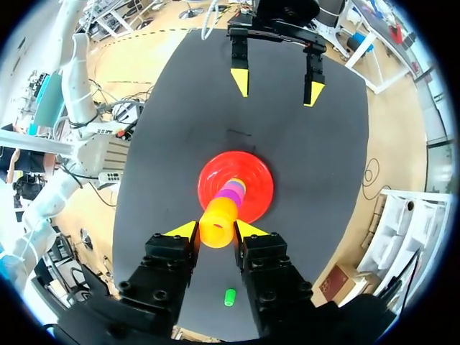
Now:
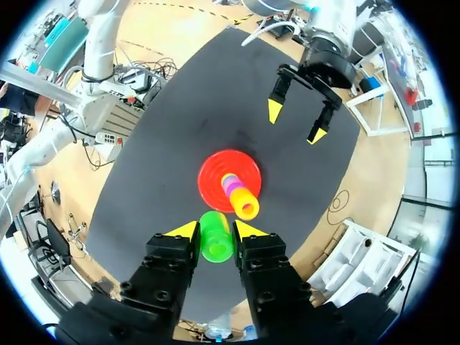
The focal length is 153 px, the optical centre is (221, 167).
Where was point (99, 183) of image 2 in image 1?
hidden
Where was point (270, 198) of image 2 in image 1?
[288, 196]
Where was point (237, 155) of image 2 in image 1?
[233, 155]
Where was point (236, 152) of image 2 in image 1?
[233, 153]
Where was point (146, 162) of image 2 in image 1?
[146, 189]
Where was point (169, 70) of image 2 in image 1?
hidden
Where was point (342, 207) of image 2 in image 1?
[375, 177]
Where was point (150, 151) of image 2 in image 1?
[146, 177]
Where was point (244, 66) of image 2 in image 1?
[213, 61]
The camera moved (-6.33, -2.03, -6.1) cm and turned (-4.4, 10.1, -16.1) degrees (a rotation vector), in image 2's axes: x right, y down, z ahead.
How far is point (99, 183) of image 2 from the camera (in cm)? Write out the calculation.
Match in image 1: hidden, so can't triangulate
Estimated depth ≈ 108.0 cm
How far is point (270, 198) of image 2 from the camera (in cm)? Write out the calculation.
Match in image 1: (288, 196)
Lens distortion: too large to triangulate
Estimated depth ≈ 42.1 cm
